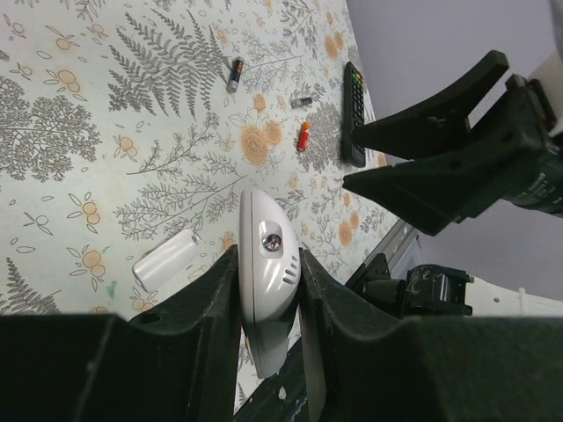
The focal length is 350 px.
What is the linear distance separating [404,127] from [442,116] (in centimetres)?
2.9

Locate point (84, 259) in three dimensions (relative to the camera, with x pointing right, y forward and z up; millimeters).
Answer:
(-134, 242, -32)

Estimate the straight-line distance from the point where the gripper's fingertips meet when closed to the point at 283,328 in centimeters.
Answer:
3.7

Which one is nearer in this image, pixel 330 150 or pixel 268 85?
pixel 268 85

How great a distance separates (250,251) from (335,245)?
1.356 ft

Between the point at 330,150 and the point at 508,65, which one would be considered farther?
the point at 330,150

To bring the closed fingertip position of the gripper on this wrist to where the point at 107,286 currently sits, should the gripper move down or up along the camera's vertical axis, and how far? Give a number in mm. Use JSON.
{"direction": "down", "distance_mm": 35}

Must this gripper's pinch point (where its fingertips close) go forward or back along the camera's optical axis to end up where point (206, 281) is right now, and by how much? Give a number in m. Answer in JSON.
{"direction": "back", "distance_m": 0.047}

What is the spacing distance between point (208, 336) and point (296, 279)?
4.9 cm

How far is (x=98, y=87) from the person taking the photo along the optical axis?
262 mm

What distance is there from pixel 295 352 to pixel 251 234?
34.5 cm

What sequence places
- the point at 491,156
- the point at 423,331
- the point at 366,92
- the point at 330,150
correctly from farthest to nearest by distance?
the point at 366,92 > the point at 330,150 > the point at 491,156 > the point at 423,331

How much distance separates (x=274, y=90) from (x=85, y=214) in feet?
0.907

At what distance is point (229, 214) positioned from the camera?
0.352 m

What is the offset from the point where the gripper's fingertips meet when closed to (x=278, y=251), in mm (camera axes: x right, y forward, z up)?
(3, -40, 6)

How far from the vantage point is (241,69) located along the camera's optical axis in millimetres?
378

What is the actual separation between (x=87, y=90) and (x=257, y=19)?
0.251m

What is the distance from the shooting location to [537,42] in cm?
53.5

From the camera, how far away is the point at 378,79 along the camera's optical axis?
2.250 feet

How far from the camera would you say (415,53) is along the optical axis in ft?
2.081

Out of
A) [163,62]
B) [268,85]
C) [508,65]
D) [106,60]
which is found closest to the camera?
[508,65]

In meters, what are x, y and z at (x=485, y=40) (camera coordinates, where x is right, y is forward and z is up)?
(0.352, 0.570, 0.292)

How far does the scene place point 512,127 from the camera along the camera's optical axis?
0.199 m

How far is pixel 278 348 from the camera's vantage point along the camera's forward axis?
0.132m

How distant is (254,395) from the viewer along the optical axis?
355 mm

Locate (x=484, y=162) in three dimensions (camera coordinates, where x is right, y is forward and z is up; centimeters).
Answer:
(12.7, 20.8, 3.2)

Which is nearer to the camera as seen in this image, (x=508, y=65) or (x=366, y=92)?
(x=508, y=65)
